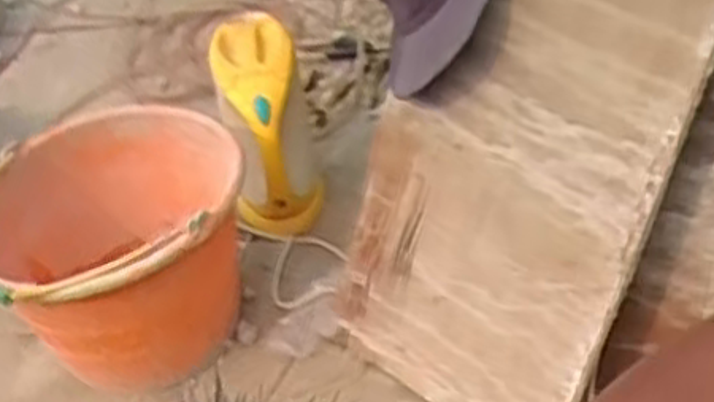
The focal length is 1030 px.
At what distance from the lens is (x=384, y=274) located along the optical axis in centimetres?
112.9

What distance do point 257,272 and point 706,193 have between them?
22.83 inches

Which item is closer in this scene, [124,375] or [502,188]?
[502,188]

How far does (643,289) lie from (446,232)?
8.09 inches

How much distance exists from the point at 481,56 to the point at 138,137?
1.571ft

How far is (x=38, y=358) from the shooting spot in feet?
4.09

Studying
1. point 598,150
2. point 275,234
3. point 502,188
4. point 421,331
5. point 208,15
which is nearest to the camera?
point 598,150

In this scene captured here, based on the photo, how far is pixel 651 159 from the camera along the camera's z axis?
0.87 m

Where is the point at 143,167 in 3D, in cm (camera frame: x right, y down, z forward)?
(-26.6, -4.1, 130.4)

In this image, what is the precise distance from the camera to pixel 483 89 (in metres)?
1.01

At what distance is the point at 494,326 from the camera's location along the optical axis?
102.7cm

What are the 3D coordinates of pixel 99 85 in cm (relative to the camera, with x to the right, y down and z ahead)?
(-44.6, -20.0, 181.8)

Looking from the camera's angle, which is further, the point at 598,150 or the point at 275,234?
the point at 275,234

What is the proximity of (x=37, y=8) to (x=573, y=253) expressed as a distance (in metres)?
1.53

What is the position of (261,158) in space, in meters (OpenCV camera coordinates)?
(-0.120, -0.054, 1.306)

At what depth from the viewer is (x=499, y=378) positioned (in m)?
1.02

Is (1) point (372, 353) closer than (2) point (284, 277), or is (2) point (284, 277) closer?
(1) point (372, 353)

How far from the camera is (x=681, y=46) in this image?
0.84 meters

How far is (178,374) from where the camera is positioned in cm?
118.2

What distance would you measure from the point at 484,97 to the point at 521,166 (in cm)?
7.9

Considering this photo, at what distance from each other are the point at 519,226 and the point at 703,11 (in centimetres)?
27.4

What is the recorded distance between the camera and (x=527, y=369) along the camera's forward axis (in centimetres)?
99.3

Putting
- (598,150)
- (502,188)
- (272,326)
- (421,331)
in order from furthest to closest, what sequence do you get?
(272,326) > (421,331) > (502,188) > (598,150)
